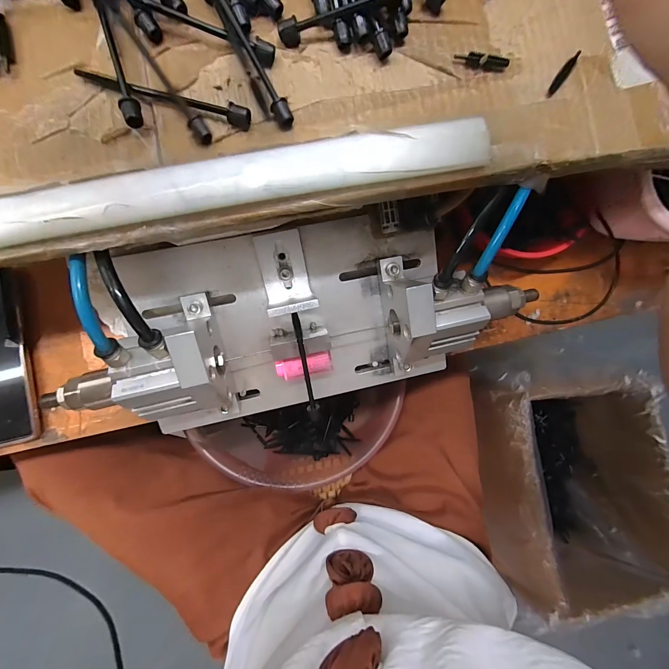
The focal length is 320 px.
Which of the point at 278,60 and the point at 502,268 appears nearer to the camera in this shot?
the point at 278,60

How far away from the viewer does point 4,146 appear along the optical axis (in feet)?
0.61

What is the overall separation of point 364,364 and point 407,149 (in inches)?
7.22

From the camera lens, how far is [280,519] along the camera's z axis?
429 millimetres

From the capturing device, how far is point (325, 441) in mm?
525

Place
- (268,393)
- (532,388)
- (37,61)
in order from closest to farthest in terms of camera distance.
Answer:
(37,61), (268,393), (532,388)

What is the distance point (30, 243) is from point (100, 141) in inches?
2.77

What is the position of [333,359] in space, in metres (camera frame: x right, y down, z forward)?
(-0.001, 0.024, 0.305)

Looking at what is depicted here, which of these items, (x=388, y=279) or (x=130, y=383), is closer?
(x=130, y=383)

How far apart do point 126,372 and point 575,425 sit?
104.8 cm

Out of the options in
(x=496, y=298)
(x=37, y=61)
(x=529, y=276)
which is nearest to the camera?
(x=37, y=61)

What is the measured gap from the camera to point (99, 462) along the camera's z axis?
1.290 ft

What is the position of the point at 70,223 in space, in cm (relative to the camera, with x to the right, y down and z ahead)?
(-14.2, -6.0, 17.3)

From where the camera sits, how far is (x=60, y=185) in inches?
6.87

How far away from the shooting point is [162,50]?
192 mm

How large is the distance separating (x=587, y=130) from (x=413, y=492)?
42.7 cm

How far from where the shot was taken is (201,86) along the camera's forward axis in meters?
0.19

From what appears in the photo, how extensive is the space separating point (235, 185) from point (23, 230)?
0.12 m

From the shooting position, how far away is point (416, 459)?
0.46m

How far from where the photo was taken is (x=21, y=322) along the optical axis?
303 mm

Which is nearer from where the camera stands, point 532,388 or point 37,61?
point 37,61

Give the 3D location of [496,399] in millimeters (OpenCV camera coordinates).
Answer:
(327, 132, 650)

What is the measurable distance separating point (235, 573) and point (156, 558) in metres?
0.09
